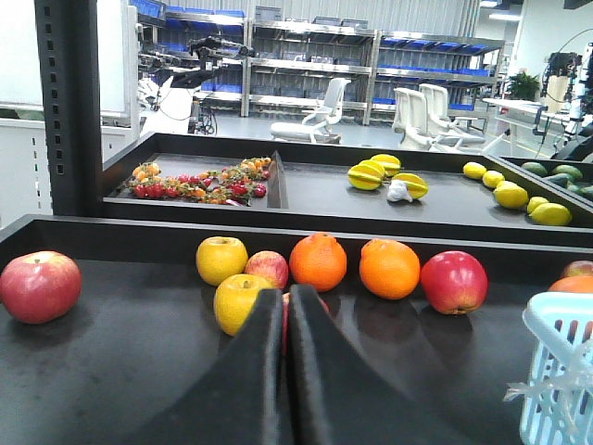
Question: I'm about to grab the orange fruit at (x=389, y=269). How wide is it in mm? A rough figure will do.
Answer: 91

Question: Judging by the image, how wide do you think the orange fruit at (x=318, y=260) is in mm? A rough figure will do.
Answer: 88

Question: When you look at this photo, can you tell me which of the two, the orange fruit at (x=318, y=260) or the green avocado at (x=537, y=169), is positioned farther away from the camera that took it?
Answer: green avocado

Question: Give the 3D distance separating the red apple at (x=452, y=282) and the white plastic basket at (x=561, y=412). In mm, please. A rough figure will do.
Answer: 279

